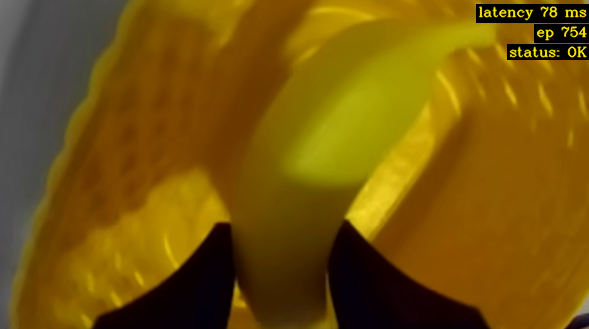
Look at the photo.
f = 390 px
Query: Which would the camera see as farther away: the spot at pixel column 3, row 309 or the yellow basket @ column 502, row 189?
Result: The spot at pixel column 3, row 309
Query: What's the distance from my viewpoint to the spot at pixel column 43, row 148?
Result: About 7.8 inches
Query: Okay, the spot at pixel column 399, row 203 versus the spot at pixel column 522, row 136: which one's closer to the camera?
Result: The spot at pixel column 522, row 136
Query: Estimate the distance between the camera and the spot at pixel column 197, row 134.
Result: About 7.2 inches
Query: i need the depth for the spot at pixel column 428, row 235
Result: About 8.2 inches
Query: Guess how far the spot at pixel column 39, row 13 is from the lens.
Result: About 6.9 inches
